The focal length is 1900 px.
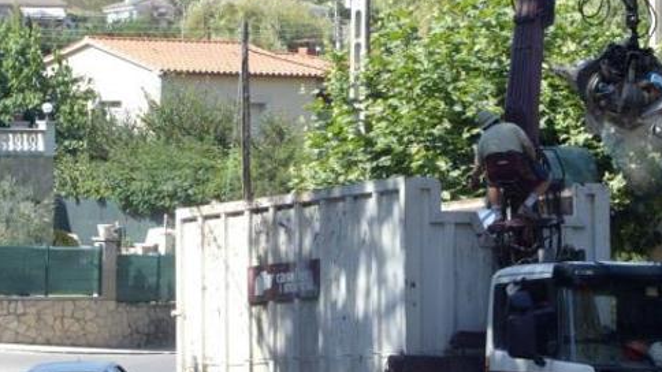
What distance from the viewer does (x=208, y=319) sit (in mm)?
21070

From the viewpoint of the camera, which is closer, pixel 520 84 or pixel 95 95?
pixel 520 84

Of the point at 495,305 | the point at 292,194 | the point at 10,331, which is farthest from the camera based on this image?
the point at 10,331

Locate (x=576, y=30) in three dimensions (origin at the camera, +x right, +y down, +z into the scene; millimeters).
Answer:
(3407, -2154, 26342)

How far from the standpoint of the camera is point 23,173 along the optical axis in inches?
2106

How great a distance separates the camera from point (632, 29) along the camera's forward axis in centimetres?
1999

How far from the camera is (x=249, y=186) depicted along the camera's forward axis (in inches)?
1717

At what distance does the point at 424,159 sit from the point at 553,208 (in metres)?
9.13

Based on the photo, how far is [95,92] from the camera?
71.7 meters

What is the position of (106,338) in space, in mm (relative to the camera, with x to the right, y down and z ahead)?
(-5427, 3677, 45976)

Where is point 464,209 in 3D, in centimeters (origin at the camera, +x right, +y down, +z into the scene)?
(121, 22, 1724)

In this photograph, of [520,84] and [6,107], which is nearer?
[520,84]

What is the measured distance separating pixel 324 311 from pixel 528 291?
9.72ft

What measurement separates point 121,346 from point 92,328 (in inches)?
33.4

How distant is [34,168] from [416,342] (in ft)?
126

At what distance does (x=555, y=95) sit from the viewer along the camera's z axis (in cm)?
2546

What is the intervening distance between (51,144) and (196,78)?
50.7ft

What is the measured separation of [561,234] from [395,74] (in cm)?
1070

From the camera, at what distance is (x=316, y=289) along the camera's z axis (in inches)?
713

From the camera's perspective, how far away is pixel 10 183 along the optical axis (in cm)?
5194

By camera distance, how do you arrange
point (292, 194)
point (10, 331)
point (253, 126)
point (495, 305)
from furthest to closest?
1. point (253, 126)
2. point (10, 331)
3. point (292, 194)
4. point (495, 305)

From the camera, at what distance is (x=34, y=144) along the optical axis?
5367 cm

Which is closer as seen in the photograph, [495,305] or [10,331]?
[495,305]
